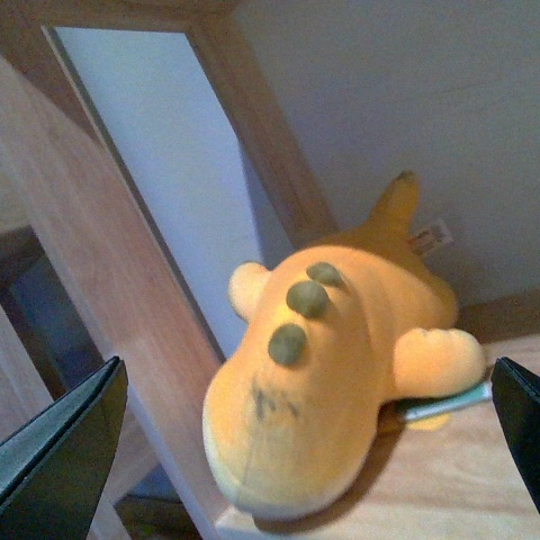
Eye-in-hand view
Q: fingers to the plush toy how far
(in m) Answer in JSON.
A: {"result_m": 0.149}
